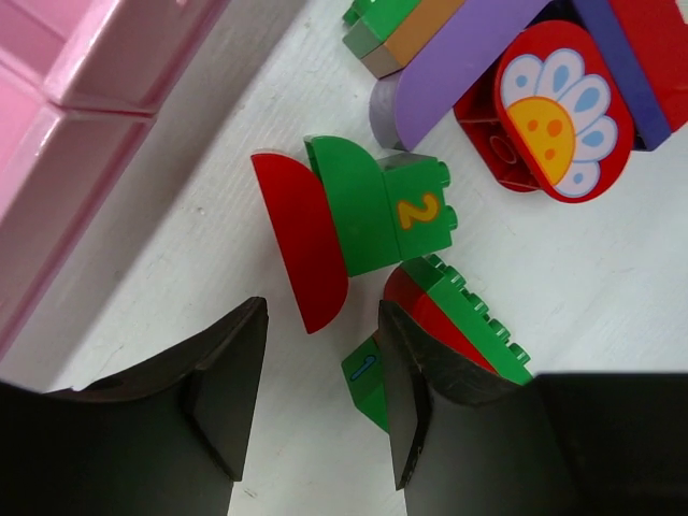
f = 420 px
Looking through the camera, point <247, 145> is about 6.1 inches away.
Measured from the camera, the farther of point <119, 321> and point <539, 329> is point <539, 329>.
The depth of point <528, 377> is 6.7 inches.
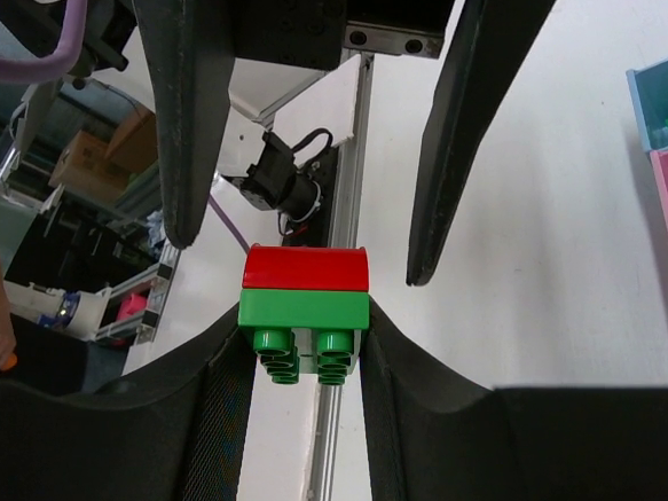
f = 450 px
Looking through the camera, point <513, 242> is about 16.4 inches away.
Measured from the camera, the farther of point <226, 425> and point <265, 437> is point <265, 437>.
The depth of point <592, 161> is 15.6 inches.
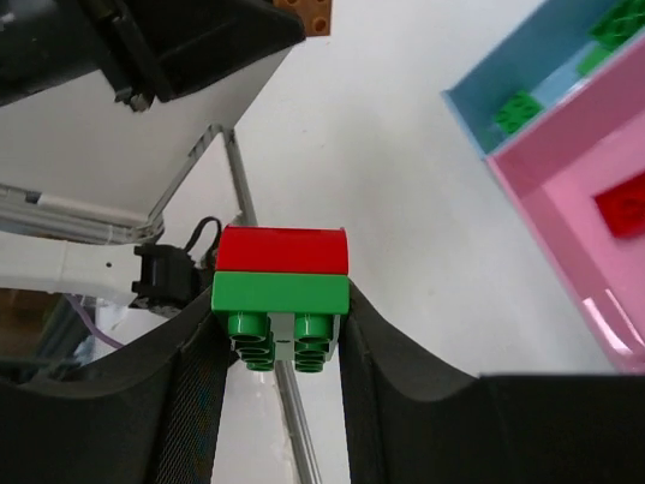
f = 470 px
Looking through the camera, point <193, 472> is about 3.6 inches away.
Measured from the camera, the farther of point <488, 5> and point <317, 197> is point <317, 197>.
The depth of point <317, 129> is 24.1 inches.
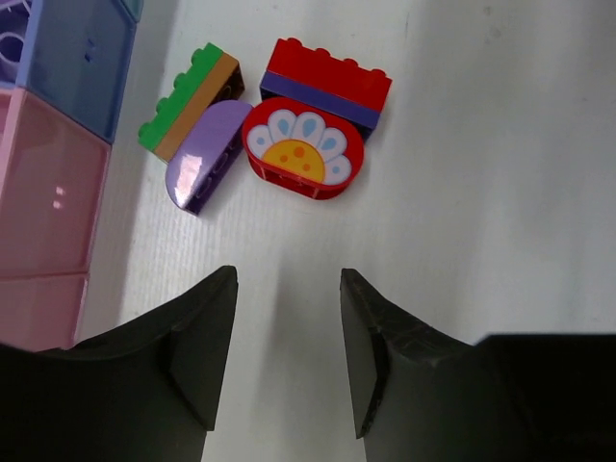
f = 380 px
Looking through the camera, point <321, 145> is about 7.5 inches away.
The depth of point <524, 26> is 9.2 inches.
